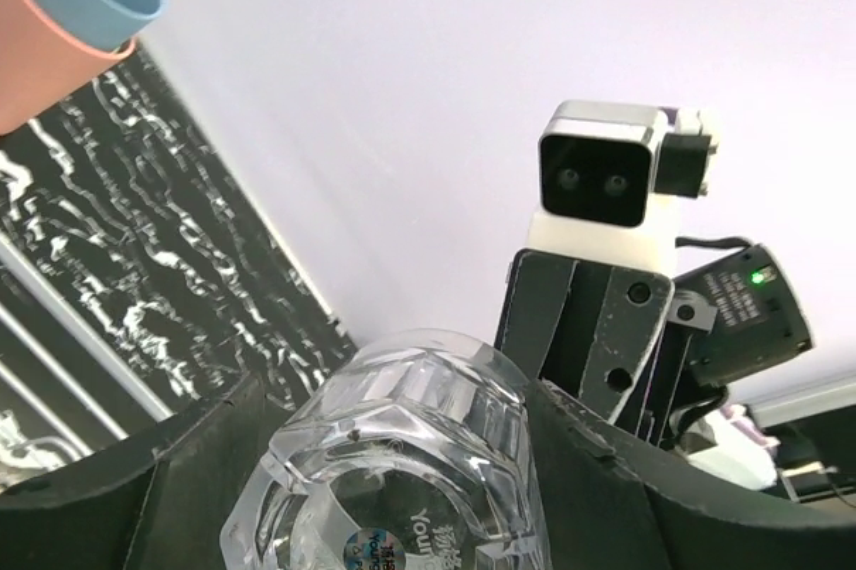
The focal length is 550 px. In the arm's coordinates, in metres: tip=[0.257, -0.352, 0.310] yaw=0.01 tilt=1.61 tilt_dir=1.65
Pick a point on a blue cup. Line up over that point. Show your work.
Blue cup: at (102, 10)
Spot straight below the gripper: (398, 390)
Error right in the image ≈ -0.118 m
Error up in the image ≈ 0.274 m
Image right, in the arm's axes = (cos(yaw), sin(yaw)) = (cos(0.01), sin(0.01)) = (1.000, 0.010)
Image up, in the arm's axes = (-sin(yaw), cos(yaw)) = (-0.010, 1.000)
Move = error right · image right + error up · image up = -0.118 · (1.000, 0.010) + 0.274 · (-0.010, 1.000) = (-0.121, 0.273) m
Goal = tip + move = (0.257, -0.352) + (-0.121, 0.273) = (0.136, -0.079) m
Length of the move = √((-0.121)² + 0.273²) = 0.299 m
Already lined up (within 0.02 m)? 0.299 ≥ 0.02, so no
